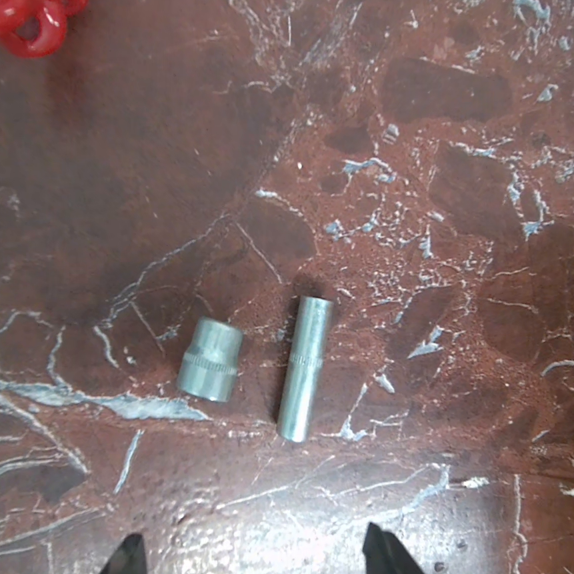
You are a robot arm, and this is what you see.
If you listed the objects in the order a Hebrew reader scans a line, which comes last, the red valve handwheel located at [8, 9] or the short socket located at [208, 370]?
the red valve handwheel
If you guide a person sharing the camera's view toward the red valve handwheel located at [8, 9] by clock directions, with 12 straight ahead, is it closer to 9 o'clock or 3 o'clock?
9 o'clock
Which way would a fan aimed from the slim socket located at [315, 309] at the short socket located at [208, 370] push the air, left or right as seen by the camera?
left
